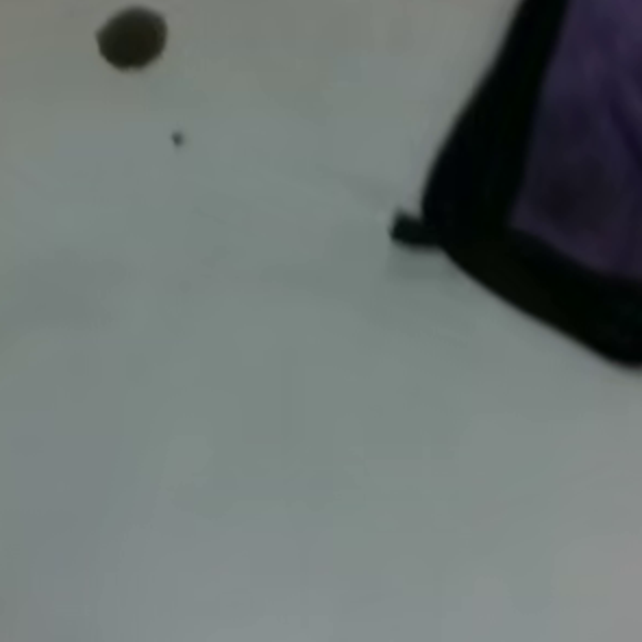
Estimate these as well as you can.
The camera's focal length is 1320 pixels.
The stain @ [133, 40] — how wide is it in reality?
=> 2.7 centimeters
Compute the depth of the stain @ [133, 40] in camera coordinates.
=> 51.2 centimeters
